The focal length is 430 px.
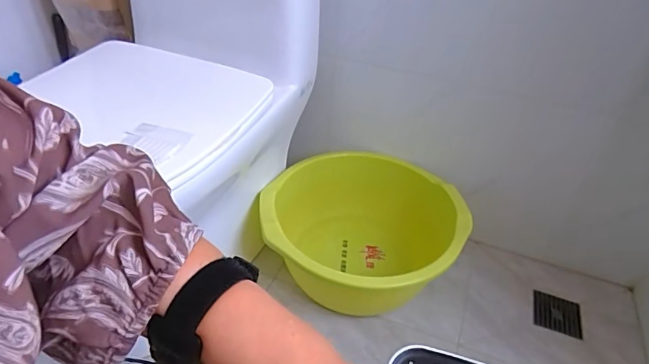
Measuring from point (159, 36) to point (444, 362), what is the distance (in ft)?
2.938

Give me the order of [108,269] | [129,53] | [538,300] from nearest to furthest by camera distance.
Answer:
1. [108,269]
2. [129,53]
3. [538,300]

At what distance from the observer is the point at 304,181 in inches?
41.35

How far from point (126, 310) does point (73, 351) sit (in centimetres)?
6.9

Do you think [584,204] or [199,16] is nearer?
[199,16]

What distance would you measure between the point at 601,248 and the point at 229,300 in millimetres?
1091

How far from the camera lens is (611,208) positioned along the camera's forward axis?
40.77 inches

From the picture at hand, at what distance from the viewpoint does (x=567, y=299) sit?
99.0 centimetres

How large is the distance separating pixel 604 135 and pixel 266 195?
78.6cm

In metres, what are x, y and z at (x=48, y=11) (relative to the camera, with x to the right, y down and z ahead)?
(-0.684, -0.423, 1.073)

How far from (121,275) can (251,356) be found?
0.084 meters

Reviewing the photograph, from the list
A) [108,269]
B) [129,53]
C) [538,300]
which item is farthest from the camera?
[538,300]

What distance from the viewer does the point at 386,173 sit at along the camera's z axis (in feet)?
3.359

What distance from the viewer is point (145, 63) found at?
82.7 centimetres

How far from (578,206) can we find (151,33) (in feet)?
3.541

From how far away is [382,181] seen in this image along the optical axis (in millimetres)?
1028

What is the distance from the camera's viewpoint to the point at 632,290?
100.3 centimetres

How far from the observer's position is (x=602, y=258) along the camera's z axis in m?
1.046

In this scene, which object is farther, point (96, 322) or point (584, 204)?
point (584, 204)

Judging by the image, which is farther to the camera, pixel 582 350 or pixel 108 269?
pixel 582 350

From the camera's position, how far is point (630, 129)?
0.969m

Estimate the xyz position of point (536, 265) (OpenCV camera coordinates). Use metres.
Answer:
(0.520, 0.204, 1.059)

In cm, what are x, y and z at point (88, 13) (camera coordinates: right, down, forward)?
(-53.2, -37.9, 97.4)
